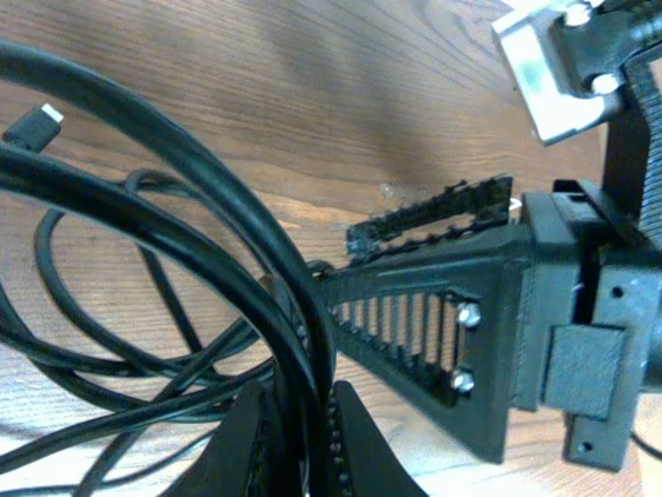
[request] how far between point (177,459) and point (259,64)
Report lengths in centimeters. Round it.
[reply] About 31cm
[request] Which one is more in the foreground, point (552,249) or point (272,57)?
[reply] Point (552,249)
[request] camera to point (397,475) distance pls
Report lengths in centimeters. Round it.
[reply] About 6cm
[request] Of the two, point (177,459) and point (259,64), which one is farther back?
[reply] Point (259,64)
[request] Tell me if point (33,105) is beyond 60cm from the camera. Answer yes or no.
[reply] No
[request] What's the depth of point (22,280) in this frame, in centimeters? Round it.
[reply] About 25cm
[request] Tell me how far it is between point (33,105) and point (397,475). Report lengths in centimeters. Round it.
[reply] About 30cm
